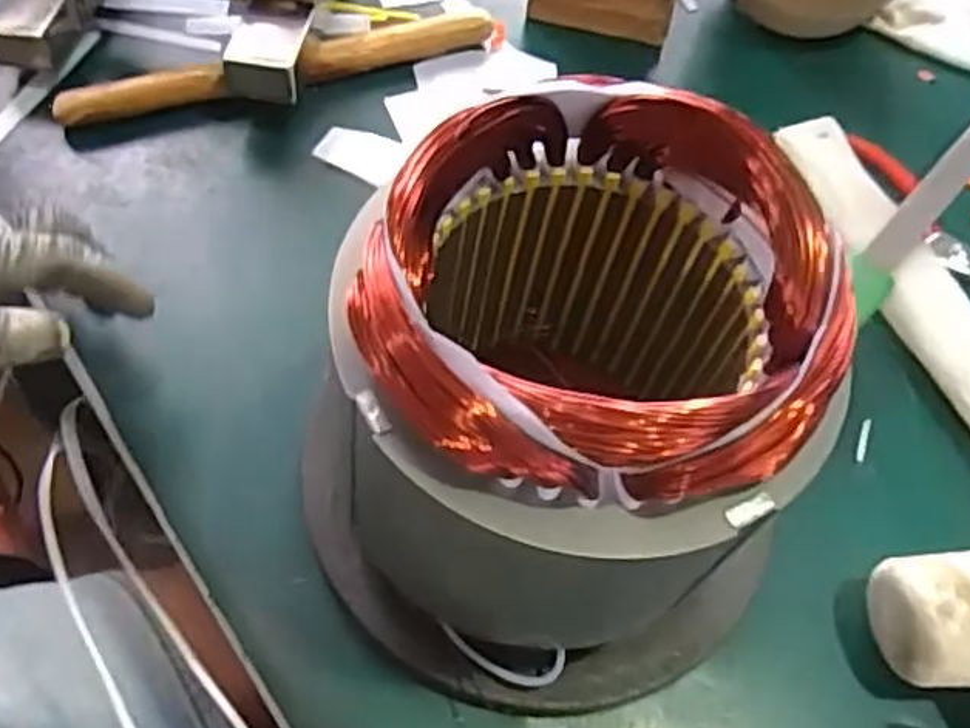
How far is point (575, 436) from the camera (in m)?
0.247
